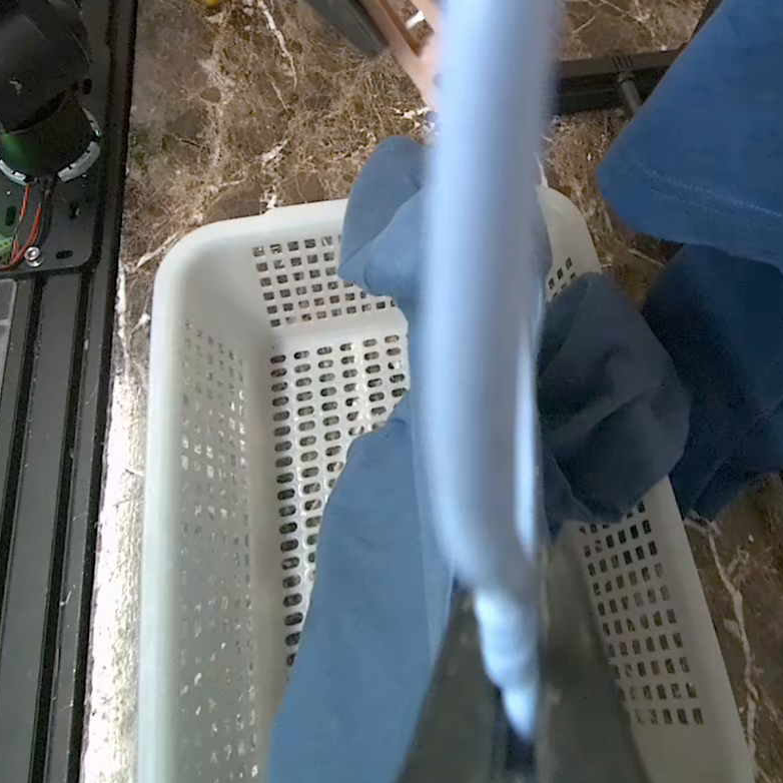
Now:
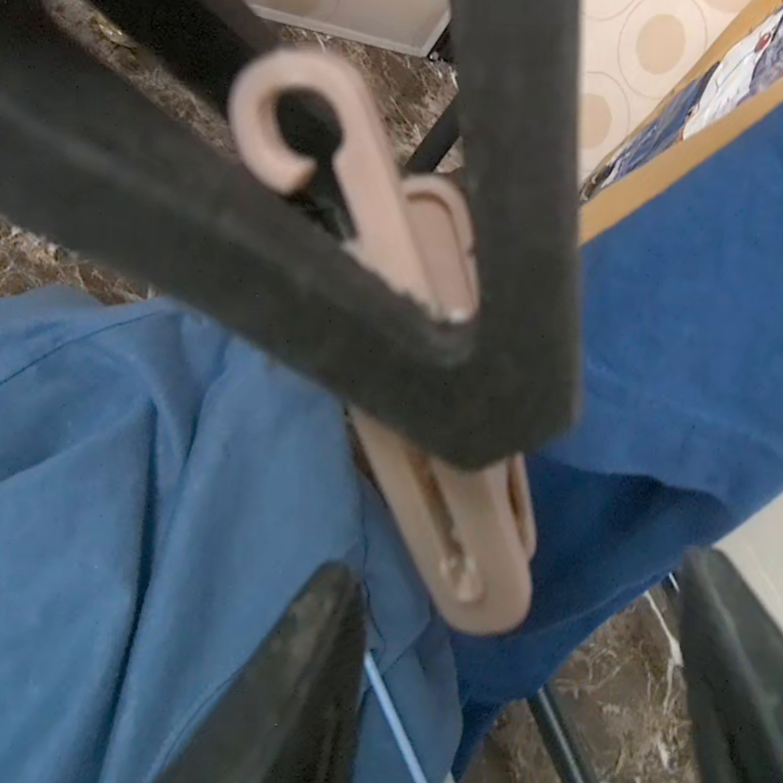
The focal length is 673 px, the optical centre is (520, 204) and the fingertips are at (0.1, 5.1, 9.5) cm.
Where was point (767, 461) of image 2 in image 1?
out of view
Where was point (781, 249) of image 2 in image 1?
[748, 81]
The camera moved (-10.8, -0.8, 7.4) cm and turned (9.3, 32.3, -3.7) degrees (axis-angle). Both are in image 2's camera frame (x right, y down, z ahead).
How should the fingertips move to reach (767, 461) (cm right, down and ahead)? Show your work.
Match in image 1: out of view, so can't triangulate
Depth ≈ 17.2 cm
Right of the camera ≈ 6.3 cm
Down from the camera ≈ 6.1 cm
From the fingertips = (right, down, depth) - fingertips = (6.3, 6.1, 17.2) - (0.1, 5.1, 9.5) = (6.2, 1.0, 7.7) cm
Between the fingers? no
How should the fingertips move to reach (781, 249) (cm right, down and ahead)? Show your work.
Match in image 1: (748, 81)
Lens distortion: small
Corrected for the turn = (748, 81) rotated by (-9.3, -32.3, 3.7) degrees = (360, 198)
Parallax in x = 360 - 781 = -421 px
Pixels from centre = 360 - 520 = -160 px
Depth = (focal length × move right - pixels from centre × move ahead) / parallax = (673 × (-10.8) - (-160) × 7.4) / (-421) = (-7268.4 - (-1184)) / (-421) = -6084.4 / (-421) = 14.5 cm
Right of the camera = (x - centre x) × depth / focal length = (781 - 520) × 14.5 / 673 = 5.6 cm
Down from the camera = (y - centre y) × depth / focal length = (249 - 204) × 14.5 / 673 = 1.0 cm
From the fingertips = (right, down, depth) - fingertips = (5.6, 1.0, 14.5) - (0.1, 5.1, 9.5) = (5.5, -4.1, 5.0) cm
Between the fingers? no
